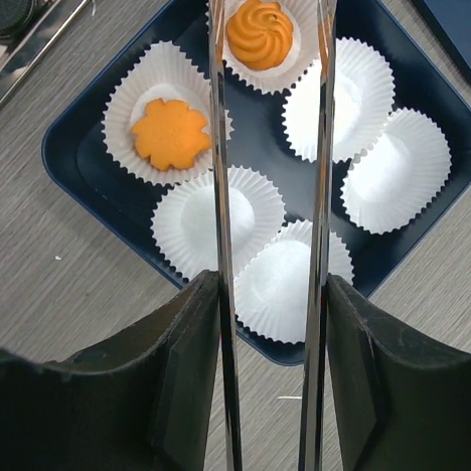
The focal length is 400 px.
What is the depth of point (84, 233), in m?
0.247
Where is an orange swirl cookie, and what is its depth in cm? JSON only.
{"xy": [260, 33], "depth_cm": 23.7}
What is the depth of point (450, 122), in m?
0.243
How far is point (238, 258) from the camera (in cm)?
24.3
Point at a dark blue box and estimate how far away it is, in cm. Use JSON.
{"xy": [63, 154], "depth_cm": 21.3}
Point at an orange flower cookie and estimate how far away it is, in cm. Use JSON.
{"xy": [169, 134], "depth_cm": 23.4}
